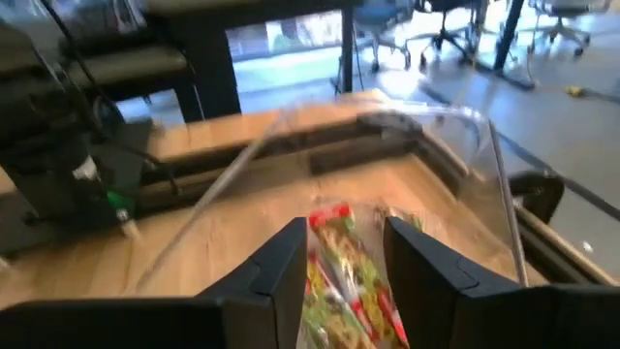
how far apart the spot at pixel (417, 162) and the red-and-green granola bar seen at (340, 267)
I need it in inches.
Close to 7 in.
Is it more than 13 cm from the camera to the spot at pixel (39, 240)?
Yes
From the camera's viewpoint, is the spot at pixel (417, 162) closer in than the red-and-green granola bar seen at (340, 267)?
No
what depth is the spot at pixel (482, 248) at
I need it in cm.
Somewhere near 26 cm.
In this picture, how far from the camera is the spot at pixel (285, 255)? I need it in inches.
3 in from the camera.
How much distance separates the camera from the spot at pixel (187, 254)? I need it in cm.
Its depth is about 27 cm.
